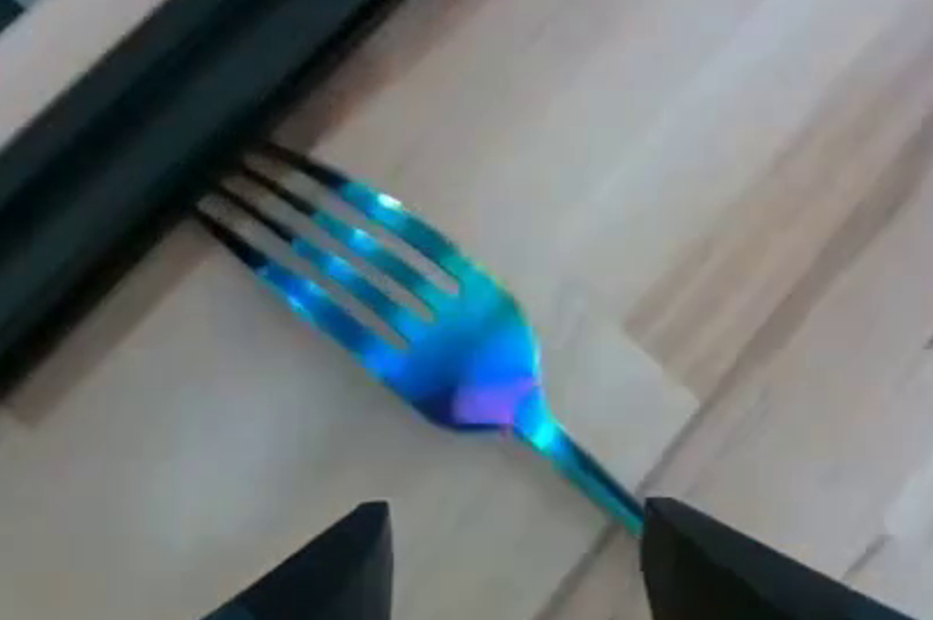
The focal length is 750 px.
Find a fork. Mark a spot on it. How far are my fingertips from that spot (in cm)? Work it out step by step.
Where the fingertips would meet: pixel (516, 536), depth ≈ 11.0 cm
Fork: pixel (464, 368), depth ≈ 12.2 cm
Forward = object depth - fingertip depth = 12.2 - 11.0 = 1.2 cm
Right of the fingertips ≈ -0.7 cm
Down from the fingertips ≈ -2.5 cm
Distance = √(forward² + right² + down²) = √(1.2² + (-0.7)² + (-2.5)²) = 2.9 cm
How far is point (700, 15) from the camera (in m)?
0.14
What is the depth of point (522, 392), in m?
0.12
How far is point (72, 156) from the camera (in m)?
0.11
